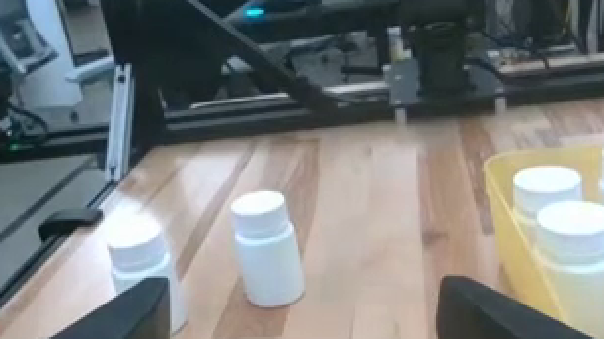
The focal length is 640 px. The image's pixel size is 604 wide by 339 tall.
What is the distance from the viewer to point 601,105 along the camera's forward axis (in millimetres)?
689

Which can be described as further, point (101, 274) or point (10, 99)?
point (10, 99)

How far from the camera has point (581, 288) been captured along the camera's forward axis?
323 millimetres

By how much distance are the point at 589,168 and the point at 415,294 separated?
5.22 inches

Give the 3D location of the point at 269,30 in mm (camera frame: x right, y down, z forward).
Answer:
(-65, -264, 1231)

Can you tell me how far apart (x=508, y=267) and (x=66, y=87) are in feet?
11.083

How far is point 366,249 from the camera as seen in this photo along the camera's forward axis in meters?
0.480

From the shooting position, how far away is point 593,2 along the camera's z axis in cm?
160.3

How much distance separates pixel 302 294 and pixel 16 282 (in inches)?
9.89

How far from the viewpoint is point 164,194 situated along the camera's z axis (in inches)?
25.46

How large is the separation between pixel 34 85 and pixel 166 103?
291.6 cm

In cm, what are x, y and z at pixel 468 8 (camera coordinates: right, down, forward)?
(17.2, -16.8, 69.4)

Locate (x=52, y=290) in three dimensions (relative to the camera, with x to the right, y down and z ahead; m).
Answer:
(-0.199, 0.097, 0.493)

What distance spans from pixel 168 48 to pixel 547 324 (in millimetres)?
729

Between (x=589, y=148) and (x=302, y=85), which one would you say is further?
(x=302, y=85)

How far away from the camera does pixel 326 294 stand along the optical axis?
43.0 cm

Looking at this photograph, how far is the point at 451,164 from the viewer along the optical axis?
1.983 ft

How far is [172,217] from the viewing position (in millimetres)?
590

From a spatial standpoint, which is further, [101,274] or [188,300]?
[101,274]

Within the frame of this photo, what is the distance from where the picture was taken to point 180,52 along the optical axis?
30.34 inches

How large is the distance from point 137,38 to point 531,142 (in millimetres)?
454

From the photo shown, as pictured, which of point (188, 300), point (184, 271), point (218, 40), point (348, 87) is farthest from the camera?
point (348, 87)

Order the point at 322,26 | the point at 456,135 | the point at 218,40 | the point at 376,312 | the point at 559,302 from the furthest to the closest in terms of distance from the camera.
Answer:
the point at 322,26 → the point at 218,40 → the point at 456,135 → the point at 376,312 → the point at 559,302
